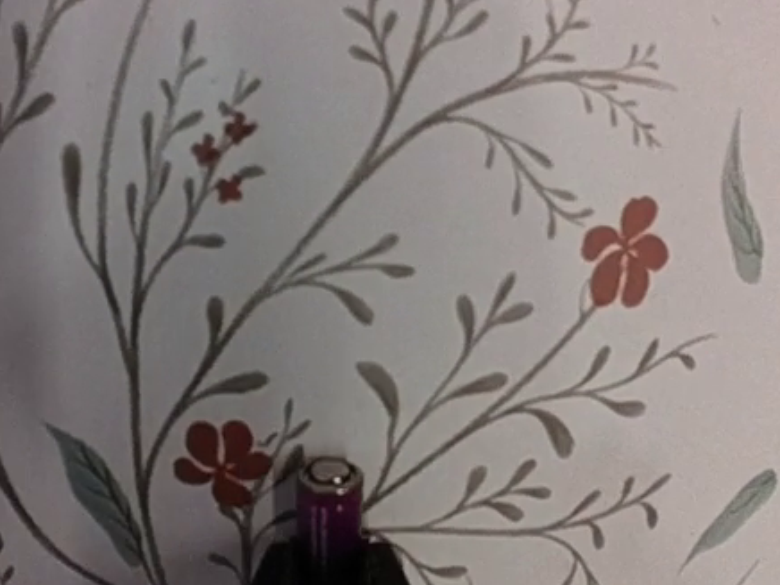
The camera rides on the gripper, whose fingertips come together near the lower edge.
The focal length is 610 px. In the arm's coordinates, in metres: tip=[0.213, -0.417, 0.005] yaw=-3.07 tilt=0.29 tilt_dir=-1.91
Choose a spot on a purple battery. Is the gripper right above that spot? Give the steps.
Purple battery: pixel (330, 512)
Where the gripper would land: (329, 571)
Gap right in the image ≈ 0.000 m
Gap up in the image ≈ 0.014 m
Image right, in the arm's axes = (cos(yaw), sin(yaw)) = (cos(-3.07), sin(-3.07)) = (-0.997, -0.072)
Image up, in the arm's axes = (-sin(yaw), cos(yaw)) = (0.072, -0.997)
Move = gap right × image right + gap up × image up = 0.000 × (-0.997, -0.072) + 0.014 × (0.072, -0.997) = (0.001, -0.014) m
New position = tip + move = (0.213, -0.417) + (0.001, -0.014) = (0.214, -0.431) m
Distance to move = √(0.001² + (-0.014)²) = 0.014 m
Lined up (within 0.02 m)? 0.014 < 0.02, so yes
